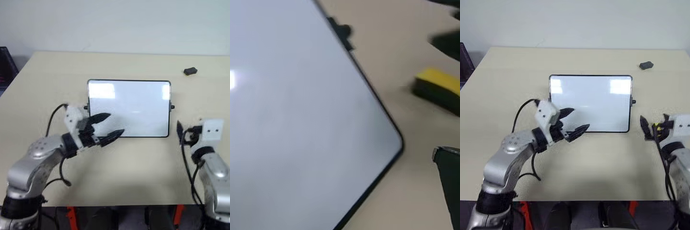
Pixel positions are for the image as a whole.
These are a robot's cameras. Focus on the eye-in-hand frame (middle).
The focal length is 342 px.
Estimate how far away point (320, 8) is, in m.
0.278
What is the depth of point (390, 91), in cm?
36.9
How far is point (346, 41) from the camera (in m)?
0.287
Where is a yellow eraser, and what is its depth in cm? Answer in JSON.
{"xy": [448, 91], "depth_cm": 34.4}
